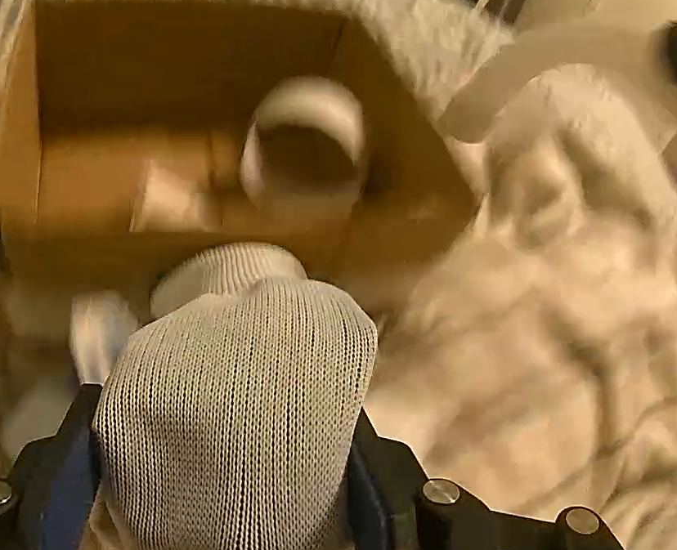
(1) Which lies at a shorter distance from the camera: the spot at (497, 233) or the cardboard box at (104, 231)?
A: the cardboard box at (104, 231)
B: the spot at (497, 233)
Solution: A
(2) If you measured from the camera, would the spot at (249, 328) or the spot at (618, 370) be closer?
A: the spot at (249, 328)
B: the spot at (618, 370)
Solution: A
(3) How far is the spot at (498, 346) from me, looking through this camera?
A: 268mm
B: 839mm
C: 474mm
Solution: A
